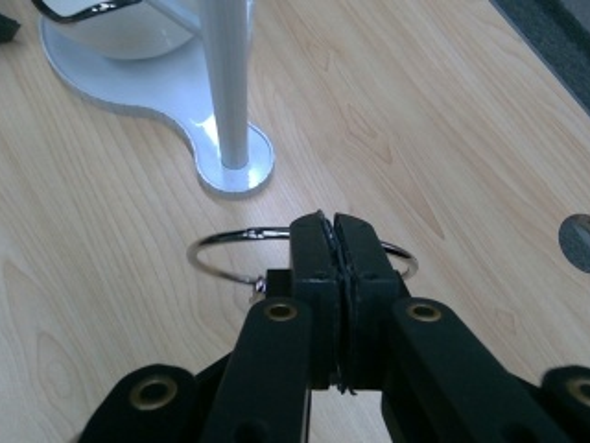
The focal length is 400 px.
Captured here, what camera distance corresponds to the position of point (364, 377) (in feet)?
0.268

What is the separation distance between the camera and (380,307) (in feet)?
0.262

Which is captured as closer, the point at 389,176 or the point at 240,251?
the point at 240,251

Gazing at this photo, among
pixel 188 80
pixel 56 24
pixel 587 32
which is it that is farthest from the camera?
pixel 587 32

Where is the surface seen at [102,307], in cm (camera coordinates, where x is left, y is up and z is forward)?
(12.9, -5.7, 26.6)

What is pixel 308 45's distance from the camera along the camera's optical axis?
0.348 m

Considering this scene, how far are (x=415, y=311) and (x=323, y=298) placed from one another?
0.018m

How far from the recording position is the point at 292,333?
0.220 ft

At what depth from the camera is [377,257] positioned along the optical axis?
0.088 meters

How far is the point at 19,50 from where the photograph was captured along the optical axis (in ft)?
1.041

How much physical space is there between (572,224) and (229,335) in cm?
28.3

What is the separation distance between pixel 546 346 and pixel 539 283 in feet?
0.149

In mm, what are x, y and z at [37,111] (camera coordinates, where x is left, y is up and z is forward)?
(197, 84, 303)

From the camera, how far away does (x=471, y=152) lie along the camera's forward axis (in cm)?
33.2

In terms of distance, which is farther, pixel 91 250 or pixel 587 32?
pixel 587 32

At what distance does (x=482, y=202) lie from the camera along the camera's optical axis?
31.9 cm

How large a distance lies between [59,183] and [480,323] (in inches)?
12.62

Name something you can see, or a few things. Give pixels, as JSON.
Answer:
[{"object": "thin metal key ring", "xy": [225, 239]}]
